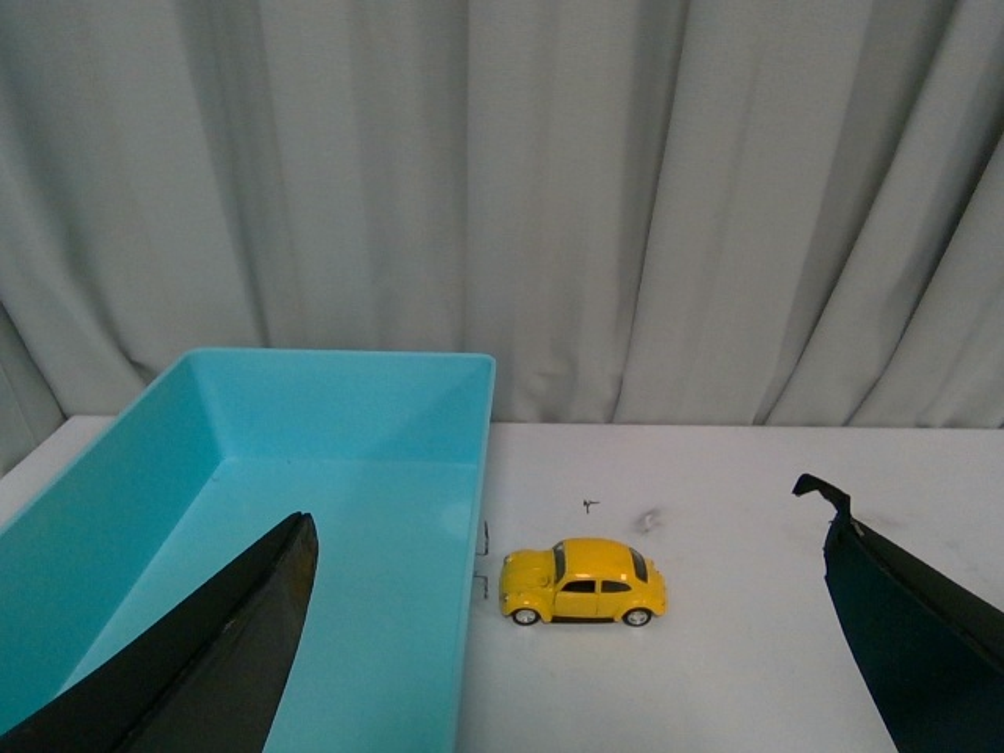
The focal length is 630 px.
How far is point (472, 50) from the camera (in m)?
0.385
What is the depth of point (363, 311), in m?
0.500
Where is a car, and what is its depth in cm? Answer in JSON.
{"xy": [584, 579], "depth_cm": 37.3}
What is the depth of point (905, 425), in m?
0.583
